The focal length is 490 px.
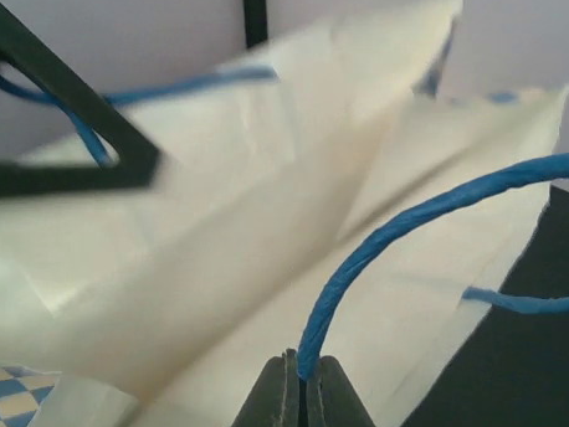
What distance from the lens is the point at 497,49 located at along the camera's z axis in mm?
581

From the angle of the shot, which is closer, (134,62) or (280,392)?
(280,392)

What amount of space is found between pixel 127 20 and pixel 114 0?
1.23 inches

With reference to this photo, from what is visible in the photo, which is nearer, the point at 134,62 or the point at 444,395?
the point at 444,395

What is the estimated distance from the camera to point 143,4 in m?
0.671

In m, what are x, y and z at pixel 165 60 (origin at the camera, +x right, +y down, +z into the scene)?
(-0.179, -0.233, 0.737)

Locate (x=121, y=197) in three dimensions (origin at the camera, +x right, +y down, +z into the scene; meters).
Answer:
(-0.060, -0.006, 0.179)

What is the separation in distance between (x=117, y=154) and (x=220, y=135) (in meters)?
0.045

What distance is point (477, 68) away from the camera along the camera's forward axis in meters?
0.610

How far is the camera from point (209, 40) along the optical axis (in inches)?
30.83

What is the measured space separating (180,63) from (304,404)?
75.0cm

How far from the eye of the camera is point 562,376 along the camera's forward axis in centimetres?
39.8

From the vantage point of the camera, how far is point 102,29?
64.3 cm

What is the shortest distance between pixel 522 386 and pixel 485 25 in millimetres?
414

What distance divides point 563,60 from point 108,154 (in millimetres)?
545

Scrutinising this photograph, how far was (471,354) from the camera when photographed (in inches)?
16.43

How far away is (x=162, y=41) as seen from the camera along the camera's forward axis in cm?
71.8

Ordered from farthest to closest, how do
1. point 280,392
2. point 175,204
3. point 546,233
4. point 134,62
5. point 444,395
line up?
point 134,62 > point 546,233 > point 444,395 > point 175,204 > point 280,392

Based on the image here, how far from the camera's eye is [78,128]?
162 millimetres

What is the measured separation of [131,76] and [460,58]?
0.456 metres

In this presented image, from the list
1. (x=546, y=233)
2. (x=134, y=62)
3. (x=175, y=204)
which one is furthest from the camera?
(x=134, y=62)

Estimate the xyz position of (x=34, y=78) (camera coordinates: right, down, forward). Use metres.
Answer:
(-0.076, -0.041, 0.148)

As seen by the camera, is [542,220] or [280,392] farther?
[542,220]
